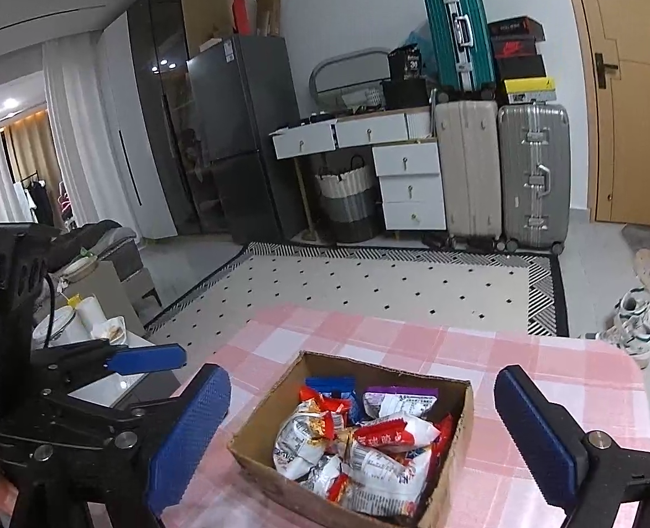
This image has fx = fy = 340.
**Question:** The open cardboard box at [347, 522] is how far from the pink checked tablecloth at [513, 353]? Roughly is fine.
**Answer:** approx. 42 cm

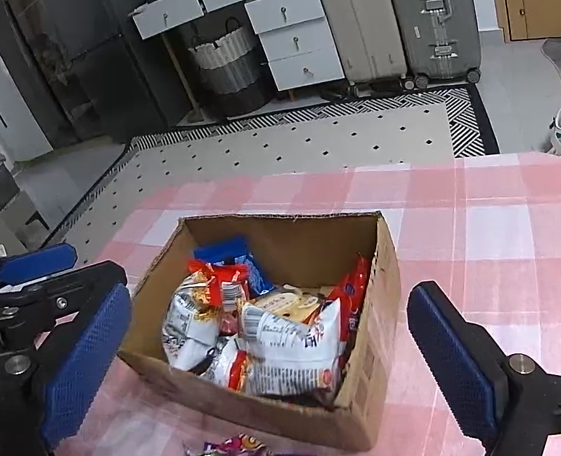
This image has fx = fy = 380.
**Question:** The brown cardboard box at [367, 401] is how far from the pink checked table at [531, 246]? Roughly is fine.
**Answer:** approx. 29 cm

